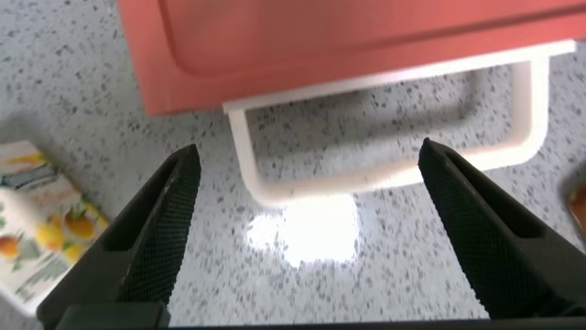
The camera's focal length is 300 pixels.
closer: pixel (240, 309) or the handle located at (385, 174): the handle located at (385, 174)
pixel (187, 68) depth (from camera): 0.095 meters
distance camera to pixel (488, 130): 0.187 meters
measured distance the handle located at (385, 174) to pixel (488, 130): 0.096 meters
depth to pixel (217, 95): 0.097 meters
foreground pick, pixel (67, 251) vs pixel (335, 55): pixel (335, 55)
